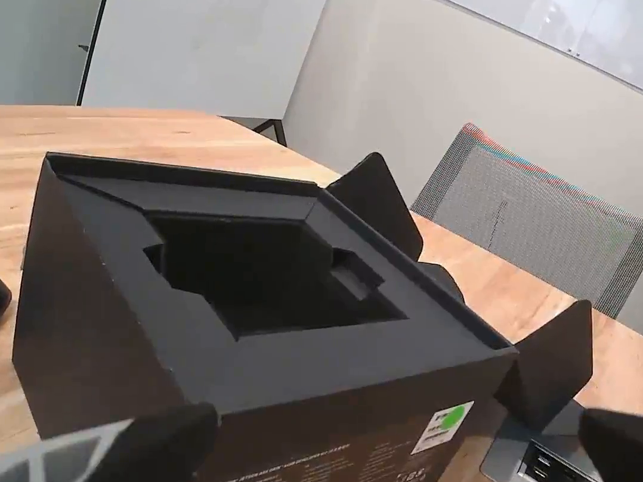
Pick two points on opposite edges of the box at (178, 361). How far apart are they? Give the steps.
Physical span ≈ 26.0 cm
Endpoints: (36, 423), (413, 260)
Span in pixels = √((413 − 36)² + (423 − 260)²) = 411 px
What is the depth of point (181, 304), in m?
0.264
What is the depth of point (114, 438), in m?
0.085
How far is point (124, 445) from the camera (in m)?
0.084
